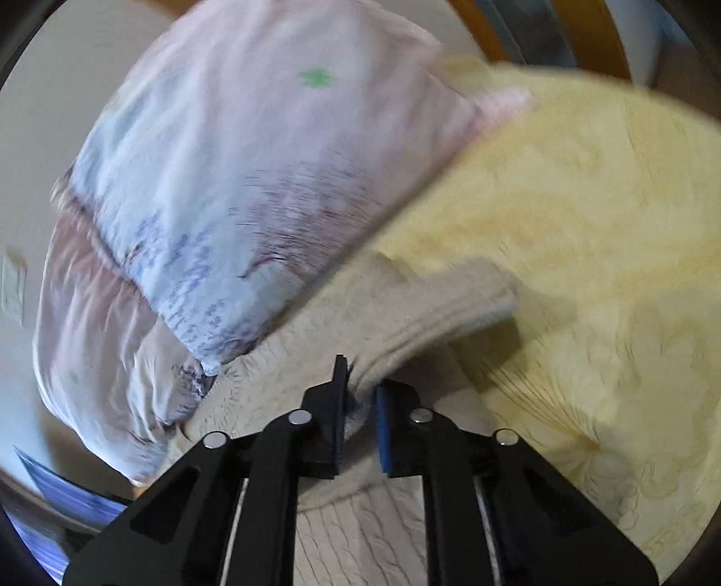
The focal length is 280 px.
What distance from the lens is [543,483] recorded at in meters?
0.048

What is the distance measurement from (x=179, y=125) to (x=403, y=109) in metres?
0.197

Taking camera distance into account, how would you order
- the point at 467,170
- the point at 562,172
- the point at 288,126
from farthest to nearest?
the point at 467,170, the point at 288,126, the point at 562,172

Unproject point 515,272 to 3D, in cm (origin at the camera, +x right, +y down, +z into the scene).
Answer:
(8.9, -1.2, 14.1)

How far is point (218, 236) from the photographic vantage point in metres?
0.211

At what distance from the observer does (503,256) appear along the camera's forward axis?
0.497 ft

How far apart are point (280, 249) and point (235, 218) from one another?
0.046m

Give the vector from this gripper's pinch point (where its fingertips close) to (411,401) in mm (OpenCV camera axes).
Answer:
(17, 1, -40)

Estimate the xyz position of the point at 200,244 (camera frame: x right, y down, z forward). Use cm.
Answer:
(-14.0, -4.3, 21.3)

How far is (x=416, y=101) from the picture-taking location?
19.5 centimetres

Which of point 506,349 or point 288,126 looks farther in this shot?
point 288,126

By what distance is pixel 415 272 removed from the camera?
0.193 metres

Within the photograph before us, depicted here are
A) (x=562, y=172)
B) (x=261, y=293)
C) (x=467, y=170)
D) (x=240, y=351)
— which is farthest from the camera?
(x=240, y=351)

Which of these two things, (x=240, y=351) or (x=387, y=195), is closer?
(x=387, y=195)

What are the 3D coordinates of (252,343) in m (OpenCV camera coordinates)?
(-0.111, 0.052, 0.271)

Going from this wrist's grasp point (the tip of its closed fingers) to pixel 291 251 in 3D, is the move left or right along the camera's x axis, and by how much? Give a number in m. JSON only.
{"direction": "left", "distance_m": 0.058}

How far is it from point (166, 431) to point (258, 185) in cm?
40.4

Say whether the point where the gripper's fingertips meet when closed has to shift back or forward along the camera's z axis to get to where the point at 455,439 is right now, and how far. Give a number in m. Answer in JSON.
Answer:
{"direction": "back", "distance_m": 0.063}

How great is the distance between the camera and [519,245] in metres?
0.147

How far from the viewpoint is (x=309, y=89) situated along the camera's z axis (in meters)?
0.172

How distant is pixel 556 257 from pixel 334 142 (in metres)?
0.171

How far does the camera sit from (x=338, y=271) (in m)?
0.246

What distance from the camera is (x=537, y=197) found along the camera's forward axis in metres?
0.151

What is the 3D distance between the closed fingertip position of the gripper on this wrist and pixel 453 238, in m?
0.113

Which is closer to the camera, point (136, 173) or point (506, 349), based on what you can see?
point (506, 349)

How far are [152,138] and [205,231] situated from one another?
0.121 metres

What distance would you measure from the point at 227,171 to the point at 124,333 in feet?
0.883
